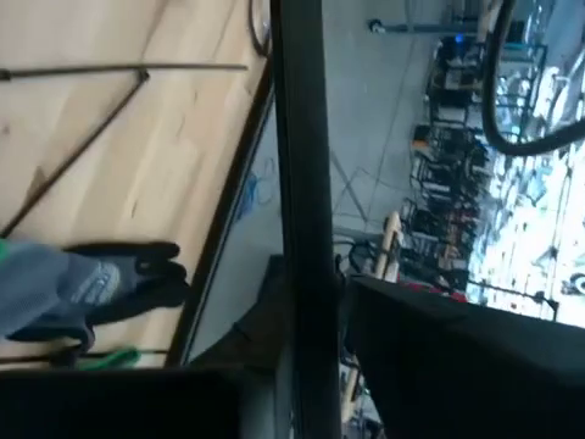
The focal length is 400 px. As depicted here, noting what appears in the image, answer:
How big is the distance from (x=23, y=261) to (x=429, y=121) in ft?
16.12

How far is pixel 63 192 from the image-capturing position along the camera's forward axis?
11.74 inches

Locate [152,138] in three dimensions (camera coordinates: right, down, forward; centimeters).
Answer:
(-13.2, -7.7, 37.1)

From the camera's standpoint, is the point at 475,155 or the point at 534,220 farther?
the point at 475,155

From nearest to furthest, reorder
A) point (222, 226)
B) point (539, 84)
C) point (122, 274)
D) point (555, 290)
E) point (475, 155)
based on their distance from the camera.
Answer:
1. point (122, 274)
2. point (222, 226)
3. point (555, 290)
4. point (539, 84)
5. point (475, 155)

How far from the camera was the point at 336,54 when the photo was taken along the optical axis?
9.523ft

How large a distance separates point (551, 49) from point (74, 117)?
4518 mm

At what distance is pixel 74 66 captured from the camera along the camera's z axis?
28.6 cm

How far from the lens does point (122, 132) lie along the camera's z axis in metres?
0.34

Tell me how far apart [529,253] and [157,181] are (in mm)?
3767

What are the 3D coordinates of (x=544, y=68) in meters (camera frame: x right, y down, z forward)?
(2.352, -1.409, 3.718)

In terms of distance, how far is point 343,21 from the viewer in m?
2.87

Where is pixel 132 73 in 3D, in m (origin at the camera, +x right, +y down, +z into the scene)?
(-0.137, -0.124, 0.334)

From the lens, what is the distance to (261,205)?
7.976ft

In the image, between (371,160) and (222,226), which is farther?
(371,160)

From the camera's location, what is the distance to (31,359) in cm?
29.9

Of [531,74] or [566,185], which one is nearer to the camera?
[566,185]

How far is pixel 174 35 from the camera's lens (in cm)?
37.0

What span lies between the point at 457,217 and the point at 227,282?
2.63m

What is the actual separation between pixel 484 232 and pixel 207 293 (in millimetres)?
3756

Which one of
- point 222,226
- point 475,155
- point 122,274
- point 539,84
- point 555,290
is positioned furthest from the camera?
point 475,155

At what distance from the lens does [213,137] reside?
17.96 inches

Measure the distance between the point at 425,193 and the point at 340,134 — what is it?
1.47 meters
